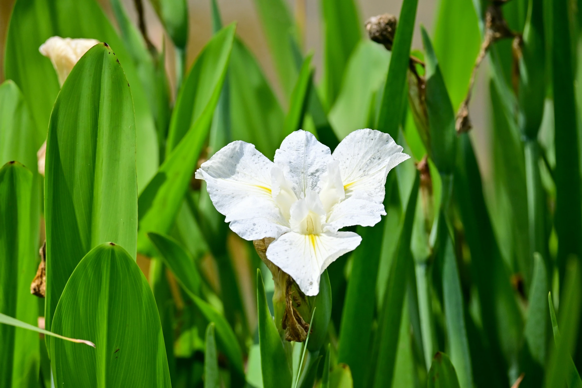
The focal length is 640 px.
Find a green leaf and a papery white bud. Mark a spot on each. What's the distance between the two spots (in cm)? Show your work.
Green leaf: pixel (89, 169), depth ≈ 35.5 cm
Papery white bud: pixel (65, 53), depth ≈ 40.1 cm
Difference across the image ≈ 8.0 cm
Depth difference = 40.1 − 35.5 = 4.6 cm
Distance = √(difference across the image² + depth difference²) = √(8.0² + 4.6²) = 9.2 cm
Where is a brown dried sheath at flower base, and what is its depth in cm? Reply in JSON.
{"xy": [285, 297], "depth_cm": 32.5}
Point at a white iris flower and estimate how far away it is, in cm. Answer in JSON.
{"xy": [304, 195], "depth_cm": 33.5}
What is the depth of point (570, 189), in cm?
44.3
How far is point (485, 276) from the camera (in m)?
0.493
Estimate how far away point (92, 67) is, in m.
0.345
